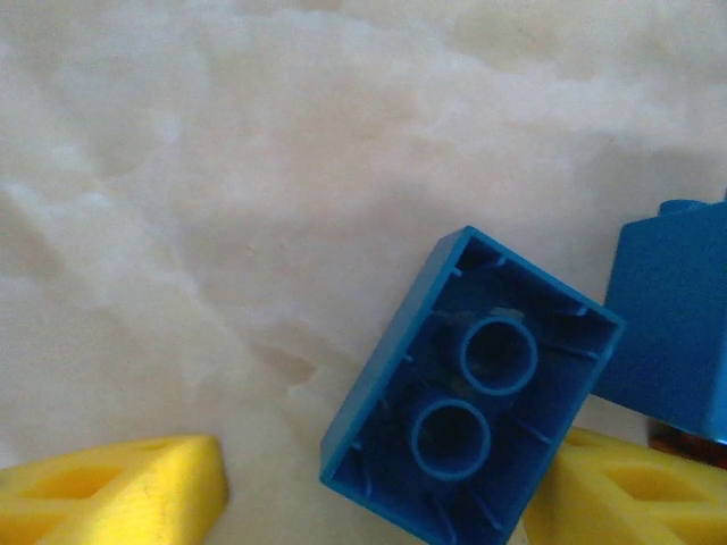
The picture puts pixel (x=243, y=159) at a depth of 0.09 m.
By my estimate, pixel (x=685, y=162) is 0.10 m from the camera.
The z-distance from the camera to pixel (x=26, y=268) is 0.09 m.
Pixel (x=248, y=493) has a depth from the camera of 0.09 m.
